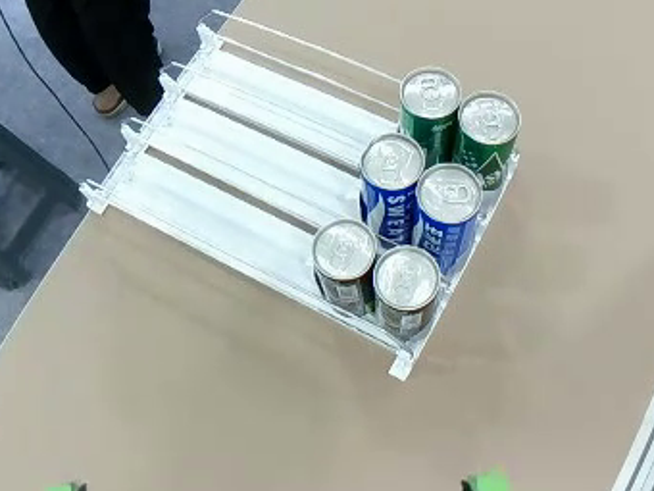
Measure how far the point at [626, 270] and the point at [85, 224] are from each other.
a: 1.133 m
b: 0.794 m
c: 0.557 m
c
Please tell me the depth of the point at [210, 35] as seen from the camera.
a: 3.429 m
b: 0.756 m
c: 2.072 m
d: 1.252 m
b
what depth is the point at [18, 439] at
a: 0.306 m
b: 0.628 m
b
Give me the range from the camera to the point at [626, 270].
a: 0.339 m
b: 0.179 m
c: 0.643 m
c
